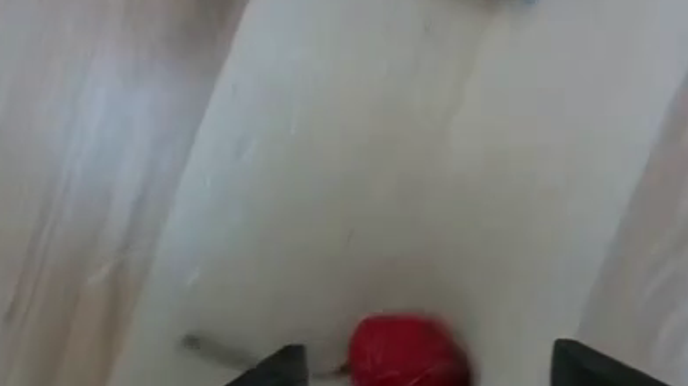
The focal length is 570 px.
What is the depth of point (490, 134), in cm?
11.6
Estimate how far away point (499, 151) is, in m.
0.117
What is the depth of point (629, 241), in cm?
12.4
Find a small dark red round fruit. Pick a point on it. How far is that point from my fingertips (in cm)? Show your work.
Where the fingertips would meet: at (427, 368), depth ≈ 11.0 cm
Small dark red round fruit: at (409, 365), depth ≈ 10.5 cm
Forward = object depth - fingertip depth = 10.5 - 11.0 = -0.5 cm
Right of the fingertips ≈ -0.4 cm
Down from the fingertips ≈ -0.1 cm
Distance = √(forward² + right² + down²) = √((-0.5)² + (-0.4)² + (-0.1)²) = 0.6 cm
